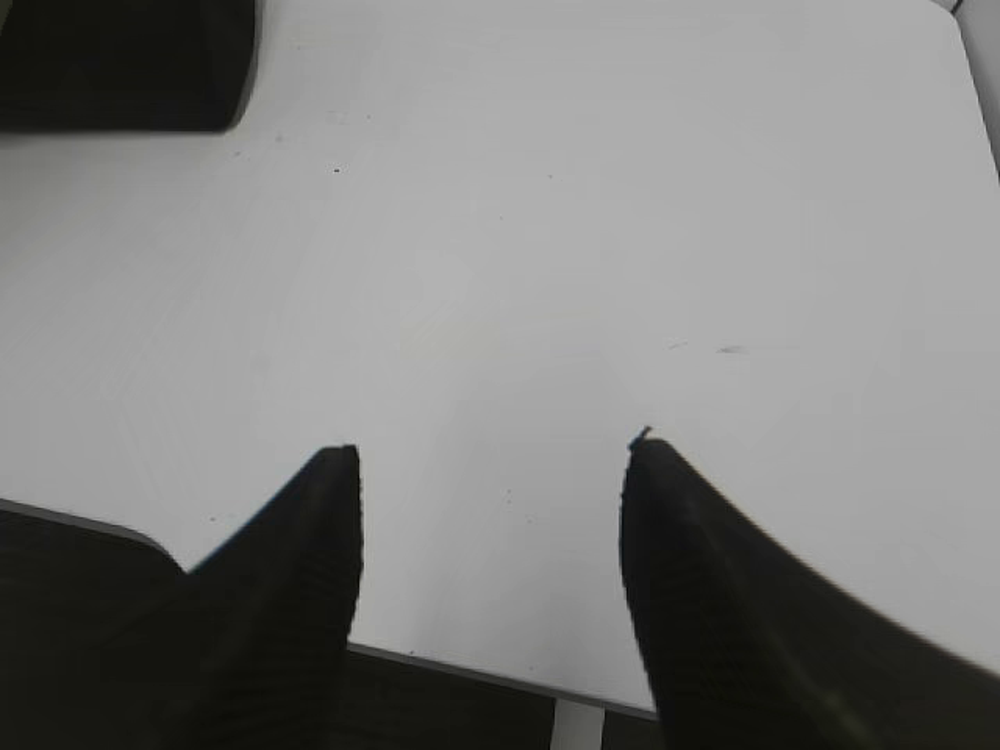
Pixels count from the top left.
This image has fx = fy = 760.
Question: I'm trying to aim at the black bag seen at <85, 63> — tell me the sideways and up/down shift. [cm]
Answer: left by 20.3 centimeters; up by 4.2 centimeters

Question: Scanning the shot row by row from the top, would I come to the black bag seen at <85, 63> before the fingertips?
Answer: yes

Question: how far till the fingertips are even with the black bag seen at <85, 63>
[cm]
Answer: roughly 32.5 centimeters

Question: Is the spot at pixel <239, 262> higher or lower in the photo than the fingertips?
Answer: higher

